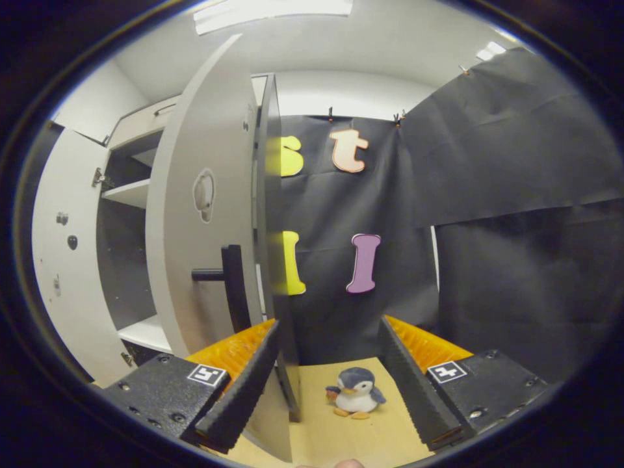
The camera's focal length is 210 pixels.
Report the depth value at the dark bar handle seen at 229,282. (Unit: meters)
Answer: 0.129
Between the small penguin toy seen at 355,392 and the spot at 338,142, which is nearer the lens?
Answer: small penguin toy seen at 355,392
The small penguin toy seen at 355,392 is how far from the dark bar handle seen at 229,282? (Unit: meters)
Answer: 0.569
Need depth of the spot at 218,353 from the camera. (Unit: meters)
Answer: 0.091
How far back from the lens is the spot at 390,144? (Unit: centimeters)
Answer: 100.5
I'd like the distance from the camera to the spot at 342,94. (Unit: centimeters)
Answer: 122.5
